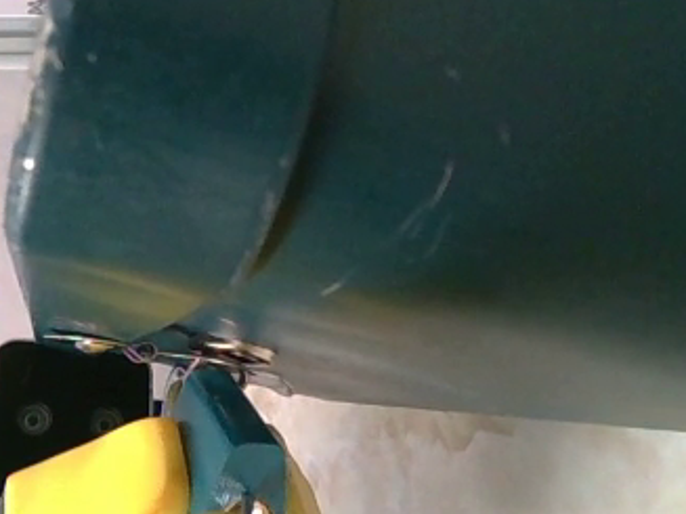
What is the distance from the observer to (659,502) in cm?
16.1

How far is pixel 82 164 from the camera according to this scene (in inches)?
2.11

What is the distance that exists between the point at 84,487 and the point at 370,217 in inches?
3.10

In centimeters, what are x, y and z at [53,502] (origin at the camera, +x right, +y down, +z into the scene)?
(-4.3, 3.7, 11.9)

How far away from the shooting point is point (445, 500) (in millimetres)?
243

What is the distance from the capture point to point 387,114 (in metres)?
0.06

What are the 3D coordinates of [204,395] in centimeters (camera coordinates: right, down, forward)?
(-2.0, 2.0, 11.7)

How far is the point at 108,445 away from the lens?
0.396ft

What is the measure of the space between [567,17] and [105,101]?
0.106 feet

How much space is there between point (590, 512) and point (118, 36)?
0.531ft

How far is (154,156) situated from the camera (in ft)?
0.18

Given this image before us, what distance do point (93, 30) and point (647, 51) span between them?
1.54 inches

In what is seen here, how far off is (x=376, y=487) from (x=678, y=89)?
24.7 cm

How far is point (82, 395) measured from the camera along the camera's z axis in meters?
0.21

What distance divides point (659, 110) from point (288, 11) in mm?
30

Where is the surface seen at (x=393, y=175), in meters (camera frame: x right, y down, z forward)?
(0.003, -0.006, 0.059)

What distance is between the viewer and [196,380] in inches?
4.70

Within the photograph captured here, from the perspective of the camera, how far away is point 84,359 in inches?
8.32
